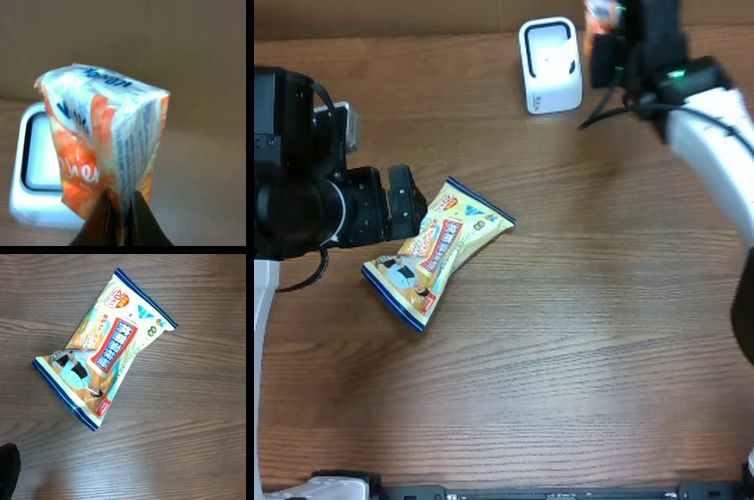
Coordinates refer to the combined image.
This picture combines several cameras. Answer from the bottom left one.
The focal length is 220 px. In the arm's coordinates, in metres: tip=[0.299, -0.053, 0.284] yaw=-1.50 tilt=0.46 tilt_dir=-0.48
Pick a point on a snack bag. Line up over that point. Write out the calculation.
Snack bag: at (104, 349)
Going straight down, the gripper lands at: (90, 389)
Error right in the picture ≈ 0.023 m
Error up in the picture ≈ 0.060 m
Picture right, in the arm's axes = (cos(yaw), sin(yaw)) = (cos(-1.50), sin(-1.50)) = (0.071, -0.997)
Picture up, in the arm's axes = (-sin(yaw), cos(yaw)) = (0.997, 0.071)
Move = error right × picture right + error up × picture up = 0.023 × (0.071, -0.997) + 0.060 × (0.997, 0.071) = (0.061, -0.019) m
New position = tip + move = (0.299, -0.053) + (0.061, -0.019) = (0.360, -0.072) m
Length of the move = √(0.061² + (-0.019)²) = 0.064 m
Lined up before moving (within 0.02 m)? 0.064 ≥ 0.02, so no
